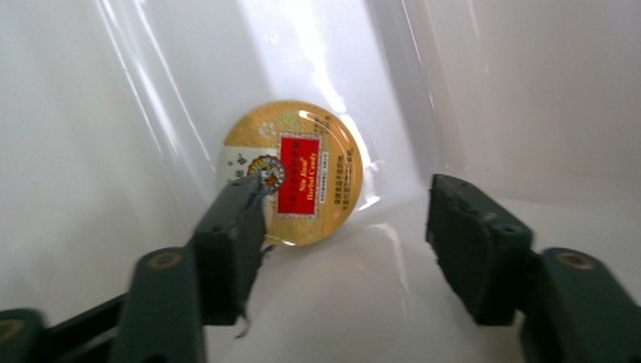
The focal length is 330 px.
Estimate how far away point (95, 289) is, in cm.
17.2
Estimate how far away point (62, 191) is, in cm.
16.4
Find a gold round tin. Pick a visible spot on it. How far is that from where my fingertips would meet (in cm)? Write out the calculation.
Where the fingertips would meet: pixel (345, 200), depth ≈ 11.2 cm
Gold round tin: pixel (294, 173), depth ≈ 14.8 cm
Forward = object depth − fingertip depth = 14.8 − 11.2 = 3.6 cm
Right of the fingertips ≈ -2.0 cm
Down from the fingertips ≈ -1.0 cm
Total distance = √(forward² + right² + down²) = √(3.6² + (-2.0)² + (-1.0)²) = 4.2 cm
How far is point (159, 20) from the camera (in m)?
0.161
